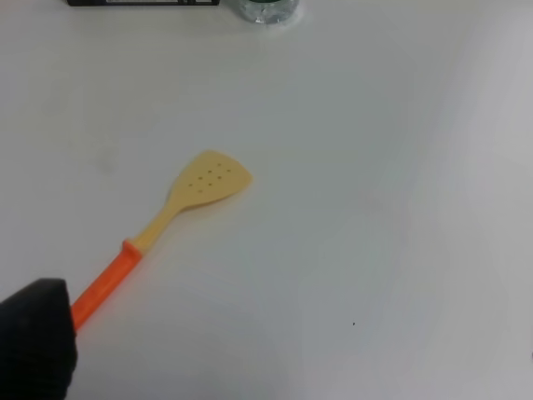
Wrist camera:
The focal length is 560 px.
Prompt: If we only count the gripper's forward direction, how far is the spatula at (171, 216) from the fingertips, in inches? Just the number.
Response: 10.8

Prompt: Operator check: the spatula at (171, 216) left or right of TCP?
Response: left

